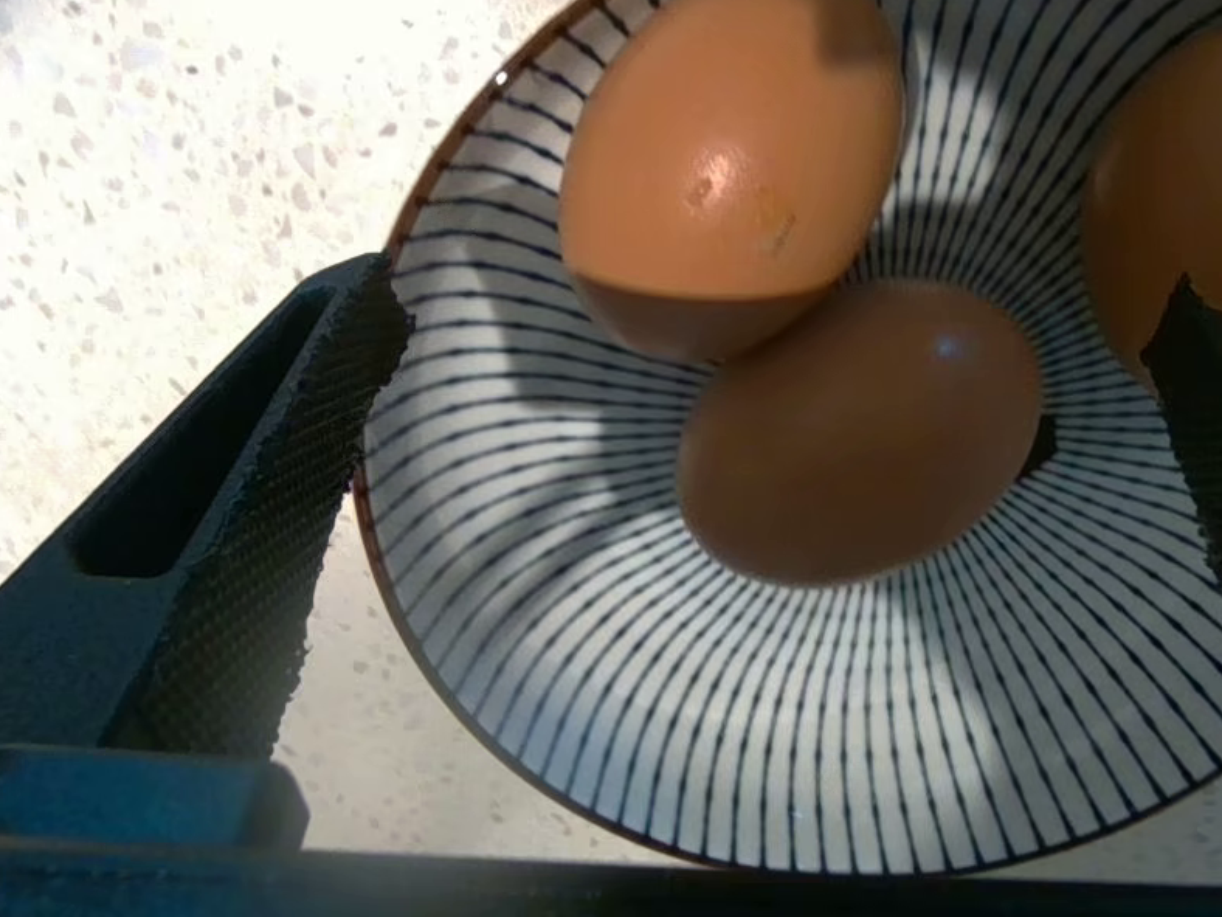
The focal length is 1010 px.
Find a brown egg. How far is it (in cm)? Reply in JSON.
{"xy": [742, 123], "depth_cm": 12.2}
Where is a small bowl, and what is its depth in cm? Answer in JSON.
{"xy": [942, 717], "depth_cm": 21.0}
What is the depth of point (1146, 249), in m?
0.14
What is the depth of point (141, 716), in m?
0.07
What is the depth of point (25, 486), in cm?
19.0
